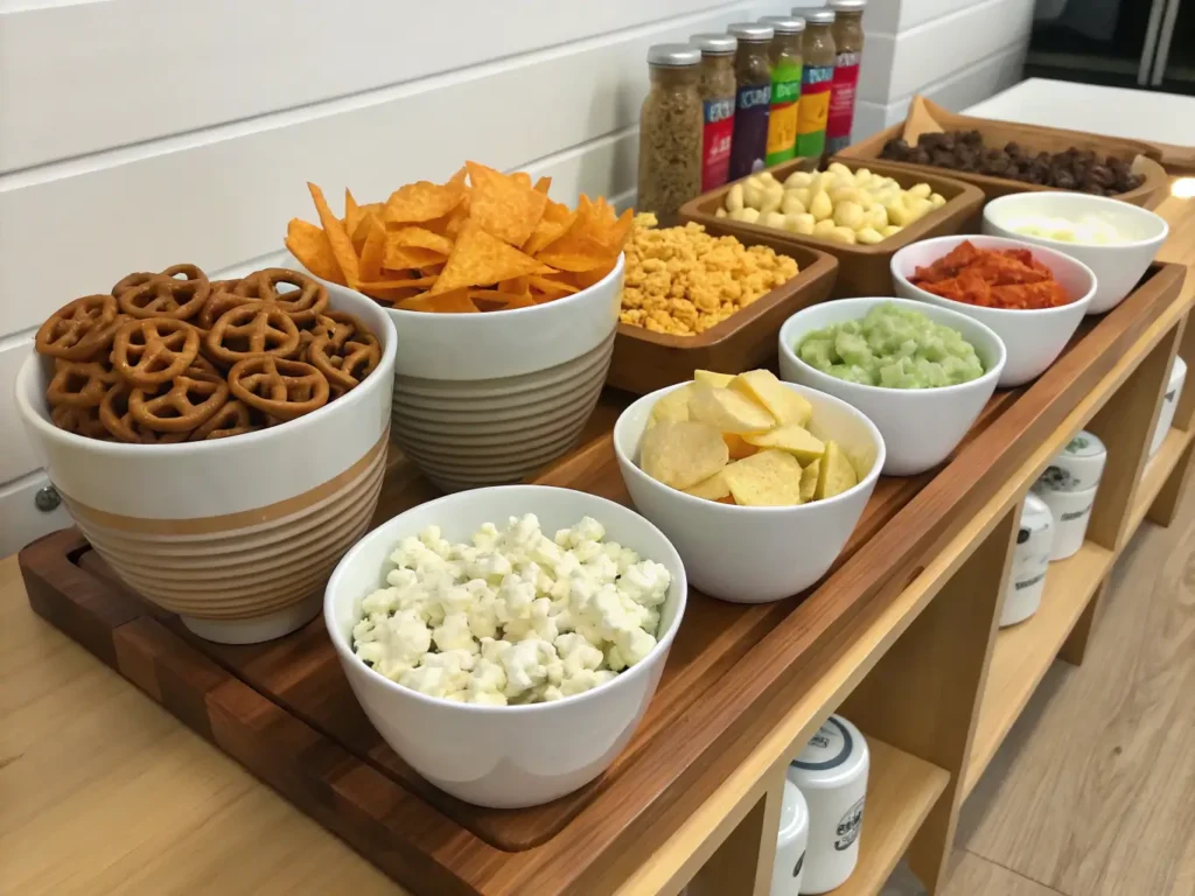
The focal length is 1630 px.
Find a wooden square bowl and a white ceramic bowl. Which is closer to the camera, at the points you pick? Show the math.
Wooden square bowl: at (859, 257), depth ≈ 119.9 cm
White ceramic bowl: at (228, 502), depth ≈ 78.4 cm
Comparison: 78.4 < 119.9
Answer: white ceramic bowl
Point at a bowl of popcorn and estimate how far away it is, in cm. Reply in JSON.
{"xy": [507, 636], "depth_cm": 78.8}
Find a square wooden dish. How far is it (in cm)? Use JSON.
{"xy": [1012, 133], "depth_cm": 164.1}
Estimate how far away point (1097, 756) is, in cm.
160.4
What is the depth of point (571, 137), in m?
1.337
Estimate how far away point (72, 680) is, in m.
0.902
